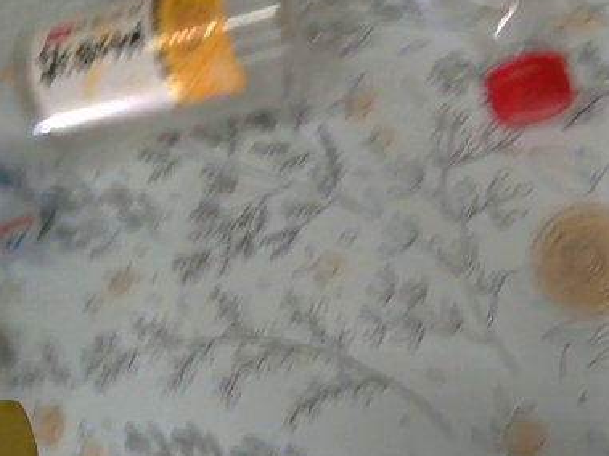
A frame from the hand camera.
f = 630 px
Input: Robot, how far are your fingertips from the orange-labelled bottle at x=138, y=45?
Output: About 17.5 centimeters
